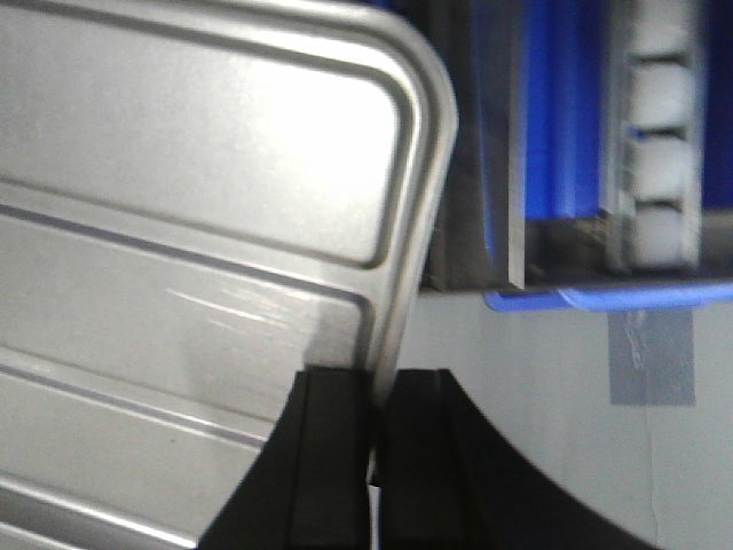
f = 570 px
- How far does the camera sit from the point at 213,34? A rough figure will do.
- 12 centimeters
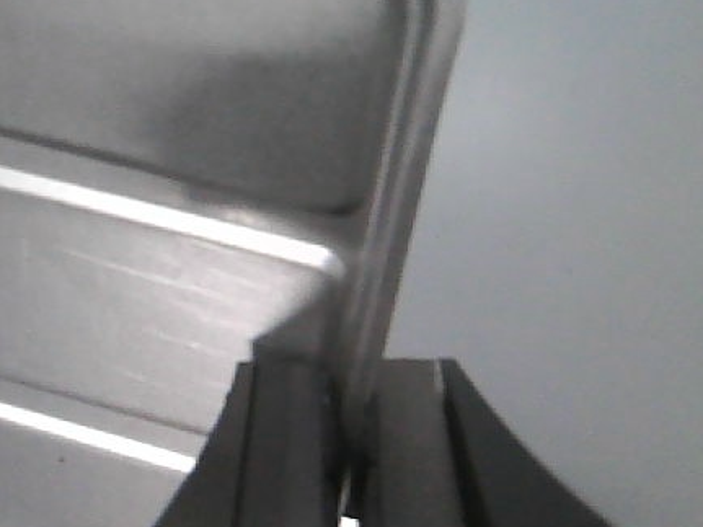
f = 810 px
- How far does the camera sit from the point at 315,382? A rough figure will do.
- 11 centimeters
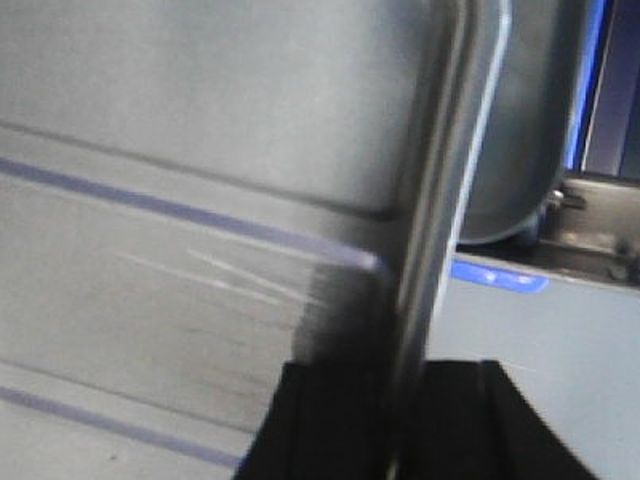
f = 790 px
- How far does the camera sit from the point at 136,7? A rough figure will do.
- 13 centimeters
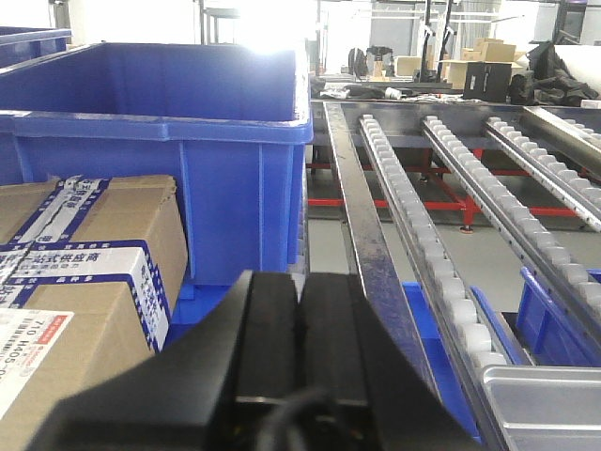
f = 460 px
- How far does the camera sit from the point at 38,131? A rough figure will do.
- 38 centimeters
